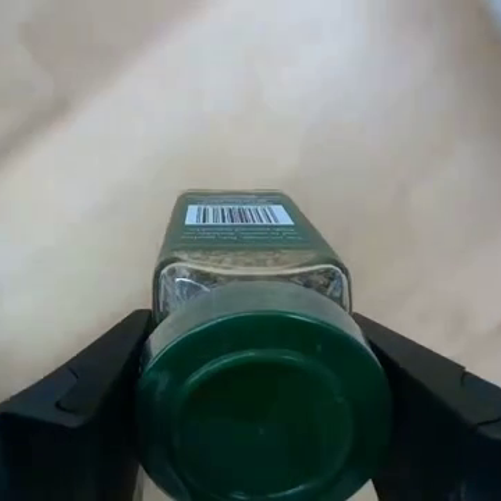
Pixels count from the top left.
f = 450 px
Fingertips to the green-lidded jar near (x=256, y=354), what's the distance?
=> 4.0cm, roughly.
